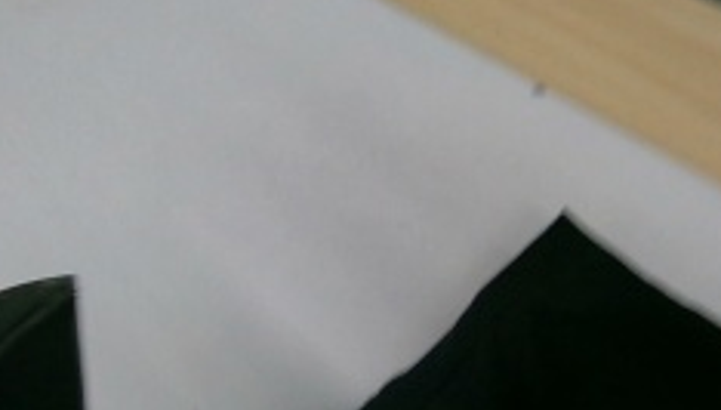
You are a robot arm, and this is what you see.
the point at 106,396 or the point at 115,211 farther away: the point at 115,211
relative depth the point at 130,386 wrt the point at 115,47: -7.1cm
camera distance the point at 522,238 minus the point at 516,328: 2.2cm
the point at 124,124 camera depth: 19.6cm
